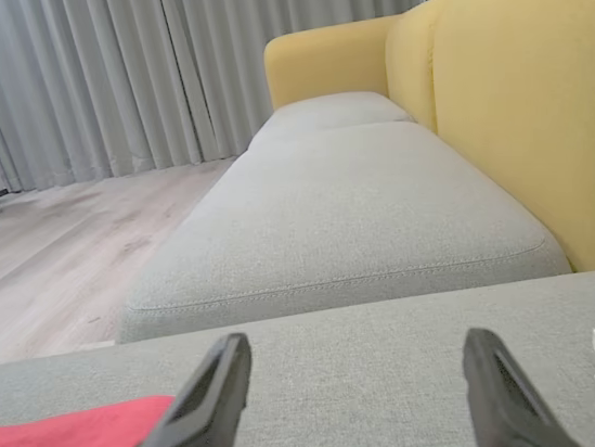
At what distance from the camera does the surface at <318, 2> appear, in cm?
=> 351.9
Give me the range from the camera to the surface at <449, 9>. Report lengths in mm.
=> 1367
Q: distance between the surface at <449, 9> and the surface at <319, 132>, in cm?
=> 44.6
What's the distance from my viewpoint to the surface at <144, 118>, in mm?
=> 3760
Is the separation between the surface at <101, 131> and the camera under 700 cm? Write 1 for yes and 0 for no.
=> 1
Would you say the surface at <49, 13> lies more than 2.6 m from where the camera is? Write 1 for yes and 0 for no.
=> 1
